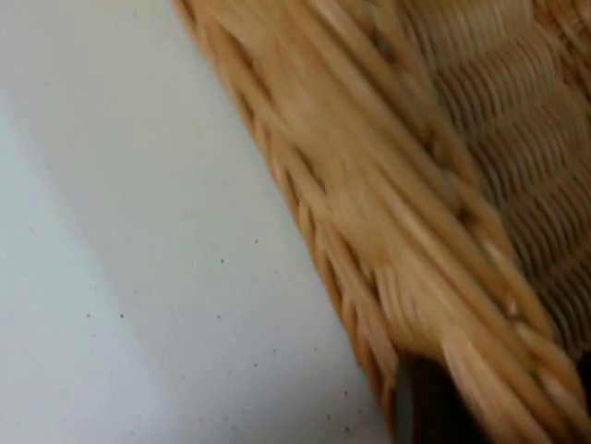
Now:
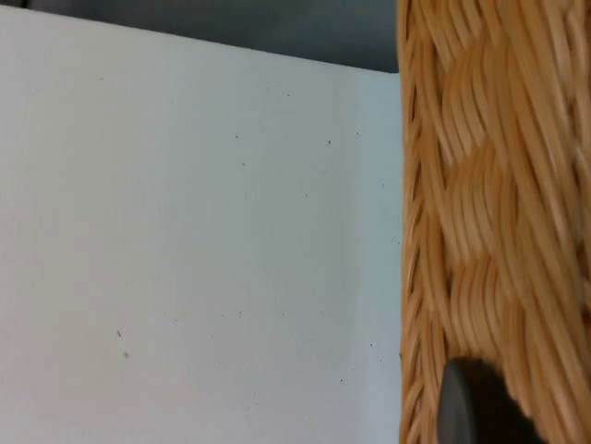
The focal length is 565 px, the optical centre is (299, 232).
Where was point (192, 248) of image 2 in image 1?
[108, 149]
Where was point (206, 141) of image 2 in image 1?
out of view
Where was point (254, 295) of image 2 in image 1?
[269, 201]
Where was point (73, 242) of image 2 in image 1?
out of view
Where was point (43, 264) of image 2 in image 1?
out of view
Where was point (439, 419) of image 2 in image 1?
on the gripper
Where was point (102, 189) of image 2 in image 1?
out of view
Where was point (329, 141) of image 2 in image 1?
out of view
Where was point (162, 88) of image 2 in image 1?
out of view
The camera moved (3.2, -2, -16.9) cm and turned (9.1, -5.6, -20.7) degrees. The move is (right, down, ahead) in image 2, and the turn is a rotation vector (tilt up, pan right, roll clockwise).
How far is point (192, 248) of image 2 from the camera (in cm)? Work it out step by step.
Same point in image 1: (108, 149)
Lens distortion: small
Corrected for the turn = (108, 149) rotated by (-9.1, 5.6, 20.7) degrees = (193, 189)
Shift in y = 189 − 248 = -59 px
Pixels from centre = 189 − 232 = -43 px
Depth = (focal length × move down − pixels from centre × move ahead) / shift = (565 × (-2) − (-43) × (-16.9)) / (-59) = (-1130 − 726.7) / (-59) = -1856.7 / (-59) = 31.5 cm
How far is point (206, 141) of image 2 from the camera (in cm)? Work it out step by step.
Same point in image 1: out of view, so can't triangulate
Estimated depth ≈ 33.4 cm
